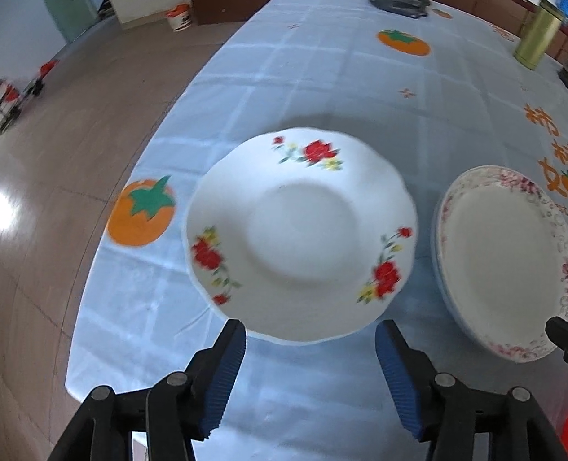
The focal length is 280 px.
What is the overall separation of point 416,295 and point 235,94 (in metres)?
0.30

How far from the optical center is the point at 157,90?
1.66m

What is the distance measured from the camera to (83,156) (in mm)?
1514

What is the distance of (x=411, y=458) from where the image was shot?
0.14m

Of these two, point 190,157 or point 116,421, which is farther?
point 190,157

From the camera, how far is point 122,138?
150.3 centimetres

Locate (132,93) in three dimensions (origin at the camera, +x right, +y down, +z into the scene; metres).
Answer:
(-1.186, -1.070, 1.713)

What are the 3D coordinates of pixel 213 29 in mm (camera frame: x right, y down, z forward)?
(-689, -1859, 1994)

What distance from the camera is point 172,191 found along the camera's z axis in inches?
10.27

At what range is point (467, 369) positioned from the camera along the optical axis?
166 mm

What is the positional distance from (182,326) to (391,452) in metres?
0.20

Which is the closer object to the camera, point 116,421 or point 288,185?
point 116,421

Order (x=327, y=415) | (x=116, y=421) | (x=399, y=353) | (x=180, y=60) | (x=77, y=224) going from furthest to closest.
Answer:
(x=180, y=60) > (x=77, y=224) > (x=327, y=415) > (x=399, y=353) > (x=116, y=421)

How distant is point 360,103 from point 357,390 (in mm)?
288

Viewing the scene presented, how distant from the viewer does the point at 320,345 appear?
0.624 ft

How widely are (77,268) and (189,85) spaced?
1.36 m

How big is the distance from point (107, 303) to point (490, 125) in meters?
0.48

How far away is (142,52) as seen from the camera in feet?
6.67

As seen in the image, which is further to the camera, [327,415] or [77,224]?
[77,224]

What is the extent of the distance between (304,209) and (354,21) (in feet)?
1.32

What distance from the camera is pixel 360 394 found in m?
0.17

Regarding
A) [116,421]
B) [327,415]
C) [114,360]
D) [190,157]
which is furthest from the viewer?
[190,157]

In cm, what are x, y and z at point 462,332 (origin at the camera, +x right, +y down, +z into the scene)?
(14.4, 8.1, 17.8)
